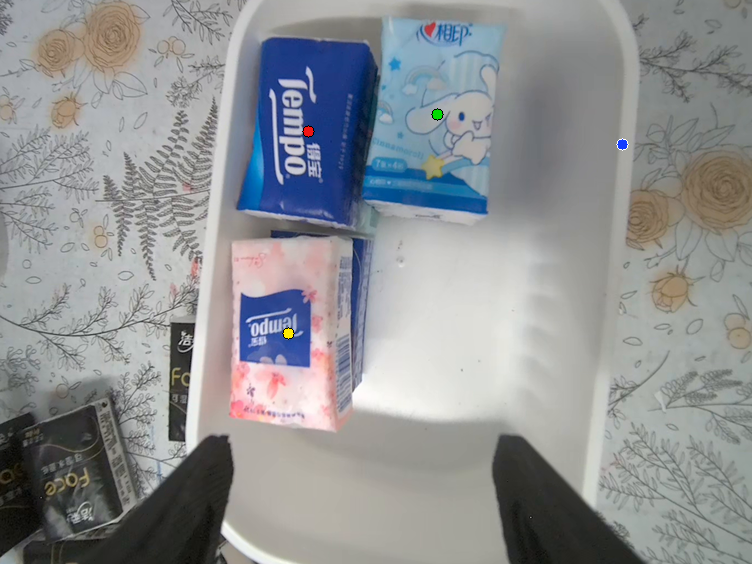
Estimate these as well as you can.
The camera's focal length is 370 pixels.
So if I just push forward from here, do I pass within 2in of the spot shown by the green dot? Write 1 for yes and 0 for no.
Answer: 0
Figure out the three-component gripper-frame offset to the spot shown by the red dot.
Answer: 0.9in left, 2.3in up and 3.7in forward to get there.
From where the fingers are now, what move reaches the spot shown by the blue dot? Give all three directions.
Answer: Roughly 3.7in right, 2.3in up and 3.0in forward.
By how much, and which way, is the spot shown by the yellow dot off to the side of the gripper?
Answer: Best guess: 1.2in left.
